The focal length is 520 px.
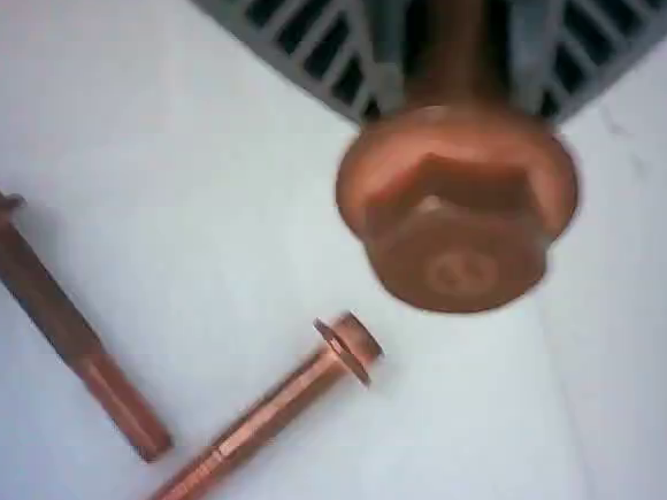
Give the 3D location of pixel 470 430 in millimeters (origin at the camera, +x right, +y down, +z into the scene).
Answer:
(76, 99, 290)

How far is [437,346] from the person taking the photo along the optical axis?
29.5cm

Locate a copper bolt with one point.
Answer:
[458,204]

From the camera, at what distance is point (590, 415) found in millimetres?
274

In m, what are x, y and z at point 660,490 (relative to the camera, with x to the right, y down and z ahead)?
(0.163, 0.120, 0.263)

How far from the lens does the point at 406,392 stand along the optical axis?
0.300 metres

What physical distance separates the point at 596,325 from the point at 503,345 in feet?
0.154

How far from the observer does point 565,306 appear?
277 mm

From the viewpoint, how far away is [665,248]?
0.866 ft

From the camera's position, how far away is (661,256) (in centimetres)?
26.4

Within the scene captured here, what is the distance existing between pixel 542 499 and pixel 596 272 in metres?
0.123

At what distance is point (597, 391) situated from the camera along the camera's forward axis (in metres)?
0.273

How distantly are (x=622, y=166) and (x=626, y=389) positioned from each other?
11.3cm

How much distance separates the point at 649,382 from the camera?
26.6cm

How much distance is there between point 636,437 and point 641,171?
0.134 m
